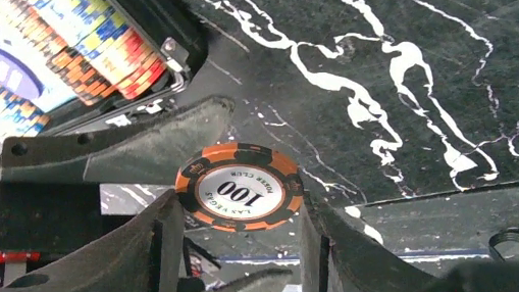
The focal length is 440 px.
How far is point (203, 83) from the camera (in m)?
0.292
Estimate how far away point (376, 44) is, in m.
0.211
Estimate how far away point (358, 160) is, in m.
0.288
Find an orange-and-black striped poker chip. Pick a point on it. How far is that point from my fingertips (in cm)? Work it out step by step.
Where the fingertips would meet: pixel (240, 199), depth ~ 14.9 cm
Orange-and-black striped poker chip: pixel (237, 182), depth ~ 13.4 cm
Forward = object depth - fingertip depth = 13.4 - 14.9 = -1.5 cm
Right of the fingertips ~ 0.0 cm
Down from the fingertips ~ -0.7 cm
Distance = sqrt(forward**2 + right**2 + down**2) = sqrt((-1.5)**2 + 0.0**2 + (-0.7)**2) = 1.7 cm
